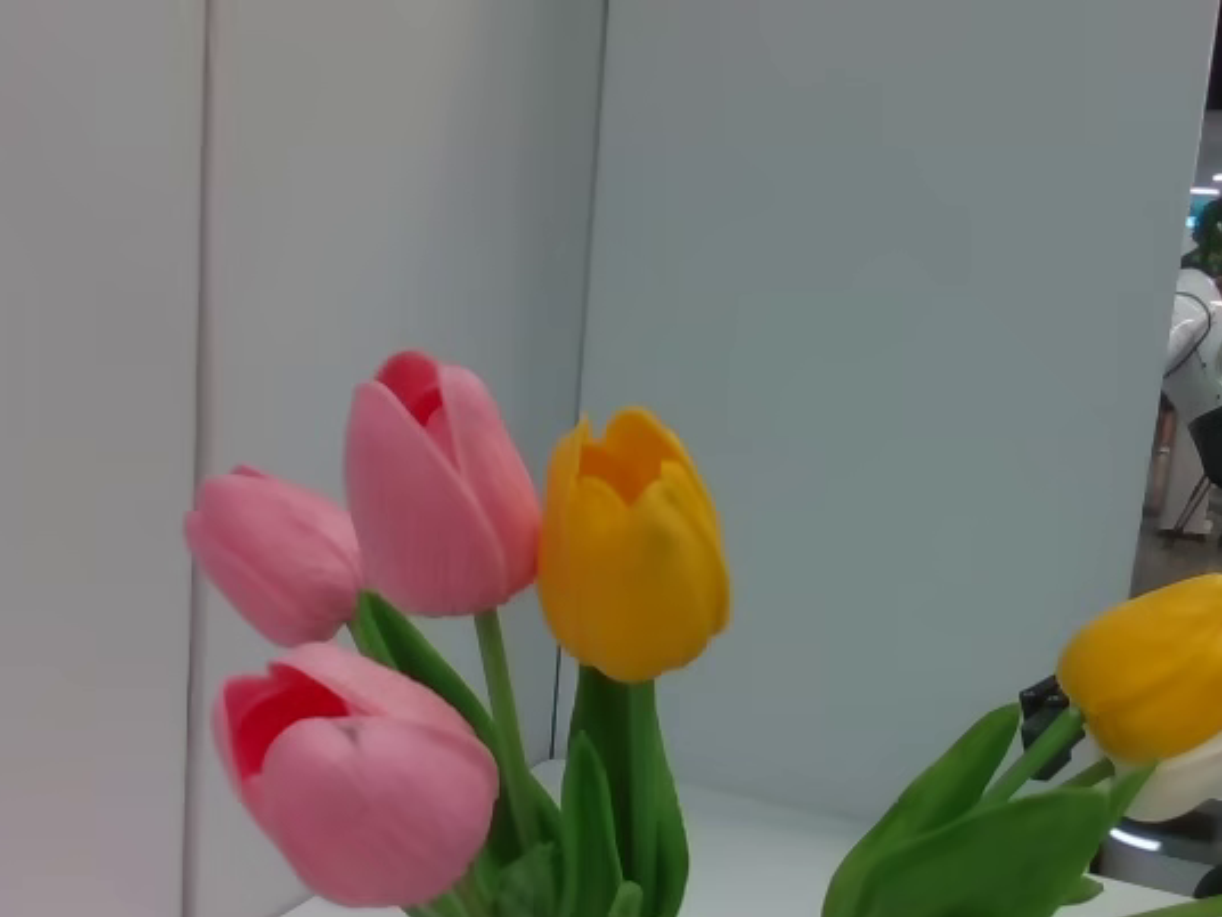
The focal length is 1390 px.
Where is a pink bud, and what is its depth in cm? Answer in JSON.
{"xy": [272, 541], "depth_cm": 30.9}
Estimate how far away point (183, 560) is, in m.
0.663
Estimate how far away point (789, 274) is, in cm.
96.8
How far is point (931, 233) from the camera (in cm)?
92.8
